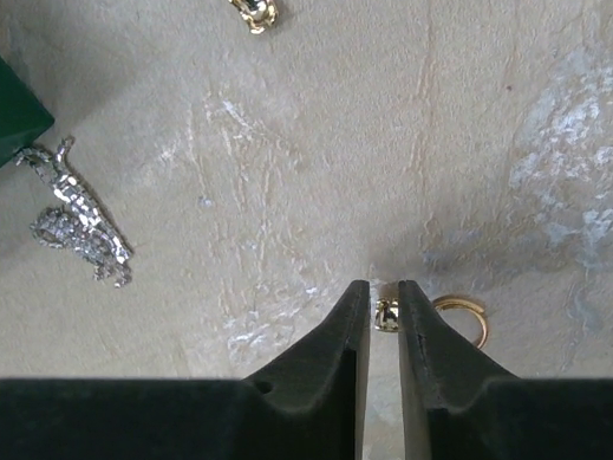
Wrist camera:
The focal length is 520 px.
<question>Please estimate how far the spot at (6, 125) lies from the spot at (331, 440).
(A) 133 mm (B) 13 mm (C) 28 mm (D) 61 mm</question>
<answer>A</answer>
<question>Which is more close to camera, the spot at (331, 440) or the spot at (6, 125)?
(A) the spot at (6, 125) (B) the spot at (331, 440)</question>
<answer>B</answer>
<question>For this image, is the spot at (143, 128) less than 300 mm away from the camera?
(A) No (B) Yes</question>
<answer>B</answer>
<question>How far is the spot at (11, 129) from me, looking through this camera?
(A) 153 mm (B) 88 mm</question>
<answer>A</answer>
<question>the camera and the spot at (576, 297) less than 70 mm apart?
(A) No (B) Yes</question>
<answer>A</answer>
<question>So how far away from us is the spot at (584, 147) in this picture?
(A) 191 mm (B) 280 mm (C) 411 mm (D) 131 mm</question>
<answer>D</answer>
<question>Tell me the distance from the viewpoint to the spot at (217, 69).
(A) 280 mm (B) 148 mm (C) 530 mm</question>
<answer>B</answer>
